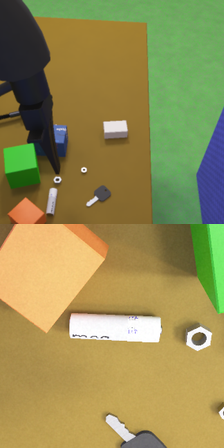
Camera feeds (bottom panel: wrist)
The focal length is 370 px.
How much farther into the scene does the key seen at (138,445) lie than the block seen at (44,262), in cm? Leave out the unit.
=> 7.7
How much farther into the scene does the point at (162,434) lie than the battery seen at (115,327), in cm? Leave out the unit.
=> 4.4
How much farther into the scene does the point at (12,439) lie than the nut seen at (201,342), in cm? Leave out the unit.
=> 4.2
